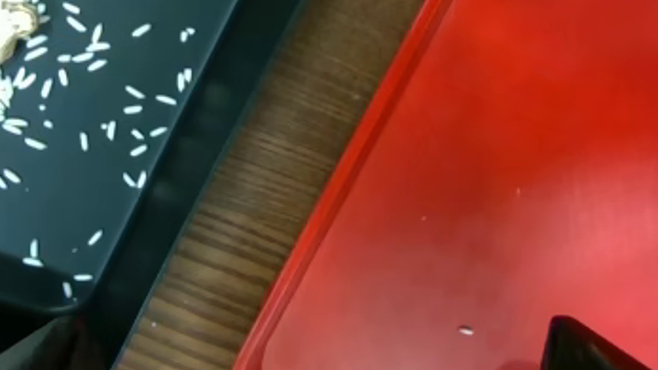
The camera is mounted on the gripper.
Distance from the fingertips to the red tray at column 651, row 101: 21.7 centimetres.
